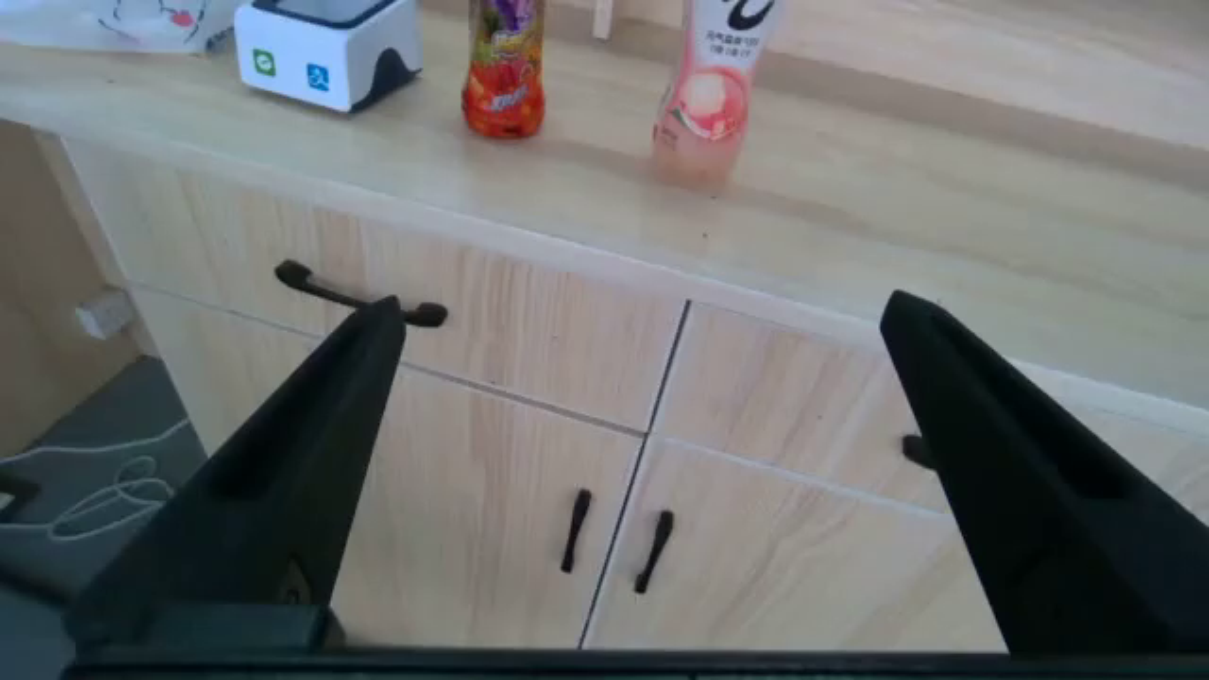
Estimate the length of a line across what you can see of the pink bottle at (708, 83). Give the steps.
Actual span ≈ 4.9 cm
Opposite edges: (676, 74), (749, 95)
Span in the image = √((749 - 676)² + (95 - 74)²) = 76 px
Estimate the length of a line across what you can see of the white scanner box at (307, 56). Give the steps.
Actual span ≈ 13.8 cm
Opposite edges: (237, 56), (422, 56)
Span in the image = 422 - 237 = 185 px
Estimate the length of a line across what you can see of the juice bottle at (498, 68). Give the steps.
Actual span ≈ 5.4 cm
Opposite edges: (468, 68), (543, 70)
Span in the image = √((543 - 468)² + (70 - 68)²) = 75 px
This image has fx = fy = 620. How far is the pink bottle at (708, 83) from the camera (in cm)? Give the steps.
Distance from the camera = focal length × actual span / span in the image = 620 × 4.9 / 76 = 40.0 cm
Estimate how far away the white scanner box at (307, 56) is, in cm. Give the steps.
Distance from the camera = focal length × actual span / span in the image = 620 × 13.8 / 185 = 46.2 cm
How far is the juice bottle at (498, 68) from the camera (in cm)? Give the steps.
Distance from the camera = focal length × actual span / span in the image = 620 × 5.4 / 75 = 44.6 cm
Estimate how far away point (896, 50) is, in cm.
70.5
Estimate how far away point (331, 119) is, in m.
0.465
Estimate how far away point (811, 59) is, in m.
0.716
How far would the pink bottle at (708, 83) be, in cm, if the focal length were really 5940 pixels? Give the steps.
Distance from the camera = focal length × actual span / span in the image = 5940 × 4.9 / 76 = 383.0 cm
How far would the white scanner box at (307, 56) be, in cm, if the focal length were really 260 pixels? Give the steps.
Distance from the camera = focal length × actual span / span in the image = 260 × 13.8 / 185 = 19.4 cm
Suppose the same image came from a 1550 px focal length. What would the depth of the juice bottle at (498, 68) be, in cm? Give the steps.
Distance from the camera = focal length × actual span / span in the image = 1550 × 5.4 / 75 = 111.6 cm
